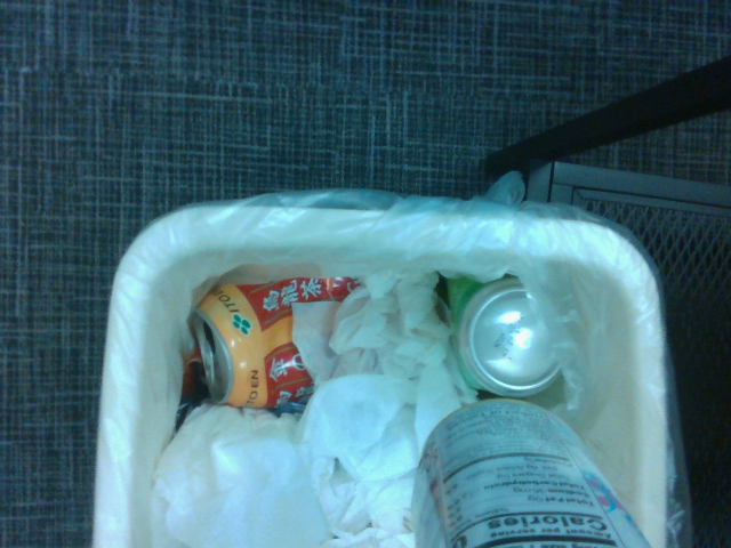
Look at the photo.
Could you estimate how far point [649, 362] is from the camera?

About 22.5 cm

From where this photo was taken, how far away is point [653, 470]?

About 22.5 cm

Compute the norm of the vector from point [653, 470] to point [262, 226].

About 14.7 cm

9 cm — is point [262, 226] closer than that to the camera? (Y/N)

N

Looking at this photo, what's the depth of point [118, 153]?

About 28.4 cm

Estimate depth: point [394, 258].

About 21.2 cm

